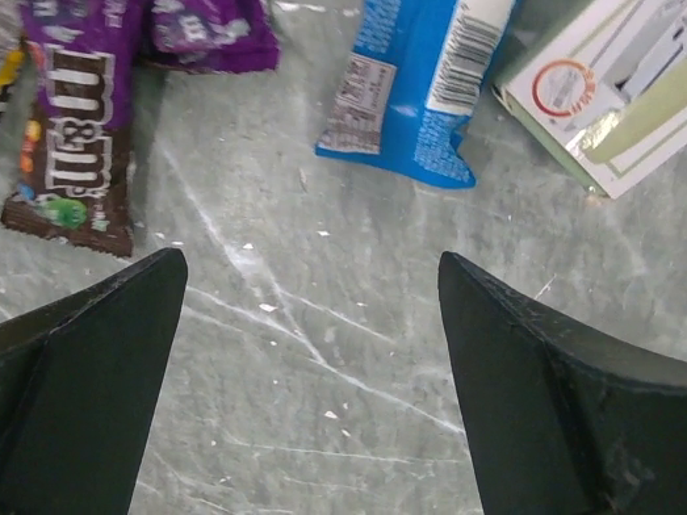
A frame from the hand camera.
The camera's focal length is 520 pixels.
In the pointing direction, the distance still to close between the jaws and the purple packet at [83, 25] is 0.08 meters.
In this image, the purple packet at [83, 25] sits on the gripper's left.
